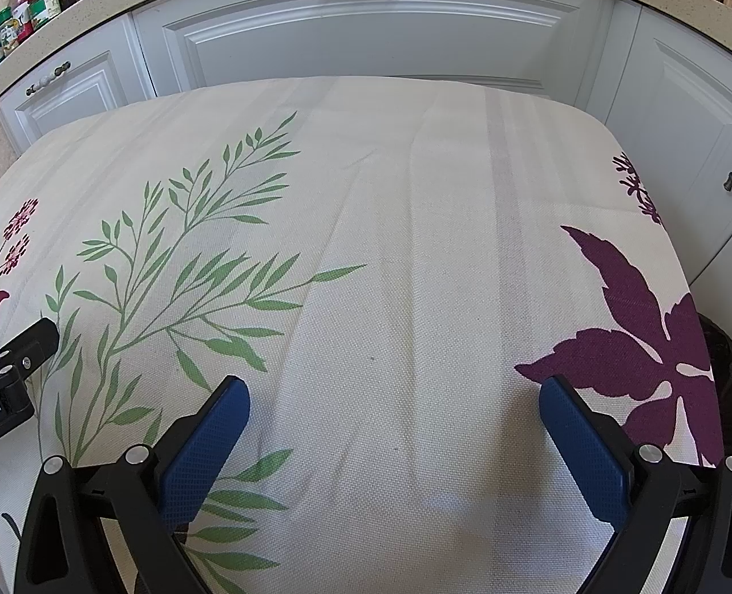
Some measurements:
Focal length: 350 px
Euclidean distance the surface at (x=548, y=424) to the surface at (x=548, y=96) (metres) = 0.66
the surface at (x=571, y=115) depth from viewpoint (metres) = 0.22
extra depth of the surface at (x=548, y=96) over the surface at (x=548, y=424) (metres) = 0.42
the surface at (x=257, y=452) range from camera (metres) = 0.10
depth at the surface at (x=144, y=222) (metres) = 0.17
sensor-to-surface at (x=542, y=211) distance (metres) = 0.15
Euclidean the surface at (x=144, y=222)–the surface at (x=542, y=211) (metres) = 0.21
